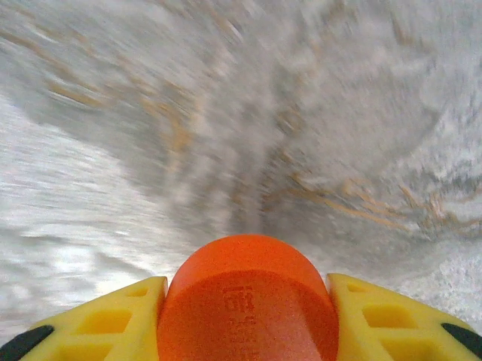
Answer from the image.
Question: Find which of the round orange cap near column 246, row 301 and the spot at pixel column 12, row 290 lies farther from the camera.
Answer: The more distant is the spot at pixel column 12, row 290.

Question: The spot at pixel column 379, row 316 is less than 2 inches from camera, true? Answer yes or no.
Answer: no

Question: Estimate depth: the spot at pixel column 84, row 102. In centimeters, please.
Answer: The spot at pixel column 84, row 102 sits about 13.0 centimeters away.

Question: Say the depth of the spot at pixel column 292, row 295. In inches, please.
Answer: Its depth is about 2.9 inches.

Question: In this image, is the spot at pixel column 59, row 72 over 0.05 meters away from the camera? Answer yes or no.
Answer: yes

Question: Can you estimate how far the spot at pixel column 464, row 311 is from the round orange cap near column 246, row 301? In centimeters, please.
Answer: approx 12.1 centimeters

